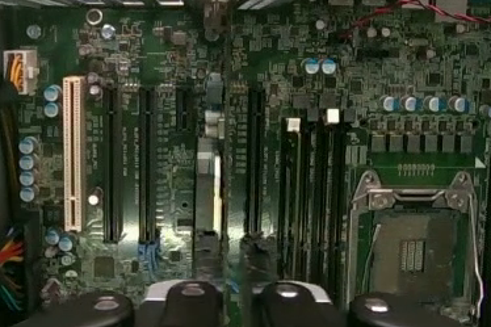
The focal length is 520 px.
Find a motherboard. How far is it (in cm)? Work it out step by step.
Position in the image: (305, 139)
Edge pixels: (35, 214), (489, 155)
Apparent size = sqrt((489 - 35)^2 + (214 - 155)^2) = 458 px
Real size: about 26.8 cm
Depth = focal length * real size / apparent size = 520 * 26.8 / 458 = 30.4 cm
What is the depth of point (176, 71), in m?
0.294
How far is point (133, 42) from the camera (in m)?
0.292
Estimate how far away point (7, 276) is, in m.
0.268
